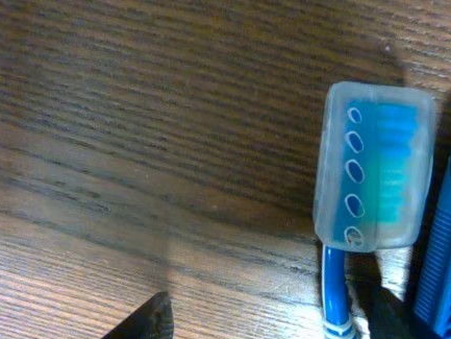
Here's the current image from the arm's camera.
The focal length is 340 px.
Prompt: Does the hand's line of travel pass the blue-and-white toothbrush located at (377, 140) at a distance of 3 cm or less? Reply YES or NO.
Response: NO

